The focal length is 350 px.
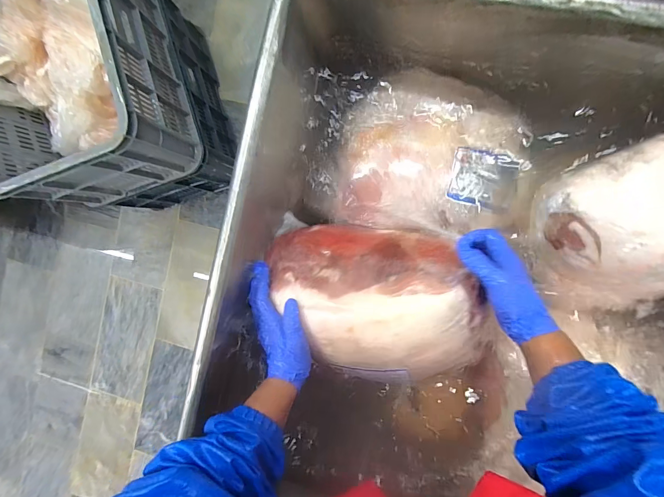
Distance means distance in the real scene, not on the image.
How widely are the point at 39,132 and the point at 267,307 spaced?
2.650 ft

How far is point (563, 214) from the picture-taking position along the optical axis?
418mm

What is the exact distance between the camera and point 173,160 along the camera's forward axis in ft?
2.538

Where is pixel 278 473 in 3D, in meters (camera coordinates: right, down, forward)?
(-0.053, 0.221, 0.346)

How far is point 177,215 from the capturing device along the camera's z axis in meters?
1.140

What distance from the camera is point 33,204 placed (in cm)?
119.3

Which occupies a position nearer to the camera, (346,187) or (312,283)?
(312,283)

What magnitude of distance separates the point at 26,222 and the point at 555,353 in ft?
5.117

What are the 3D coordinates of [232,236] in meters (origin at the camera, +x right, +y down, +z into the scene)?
(-0.111, -0.014, 0.392)

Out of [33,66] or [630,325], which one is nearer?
[630,325]

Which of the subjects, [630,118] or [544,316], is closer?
[544,316]

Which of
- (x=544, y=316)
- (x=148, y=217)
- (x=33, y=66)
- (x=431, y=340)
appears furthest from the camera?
(x=148, y=217)

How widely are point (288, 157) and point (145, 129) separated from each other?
35.3cm

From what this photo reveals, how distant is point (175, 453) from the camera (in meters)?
0.322

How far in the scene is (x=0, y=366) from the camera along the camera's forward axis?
129.9 centimetres

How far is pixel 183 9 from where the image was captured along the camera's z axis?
1.127m

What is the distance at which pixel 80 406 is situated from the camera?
1.261 metres

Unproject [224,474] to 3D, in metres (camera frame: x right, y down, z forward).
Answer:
(-0.095, 0.201, 0.313)

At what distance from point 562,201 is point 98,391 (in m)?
1.469

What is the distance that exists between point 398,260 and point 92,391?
4.345 feet

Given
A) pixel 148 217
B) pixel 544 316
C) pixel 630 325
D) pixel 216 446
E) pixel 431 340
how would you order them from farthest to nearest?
1. pixel 148 217
2. pixel 630 325
3. pixel 431 340
4. pixel 544 316
5. pixel 216 446

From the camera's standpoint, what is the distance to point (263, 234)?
466 millimetres

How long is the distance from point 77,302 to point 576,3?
1.492 meters
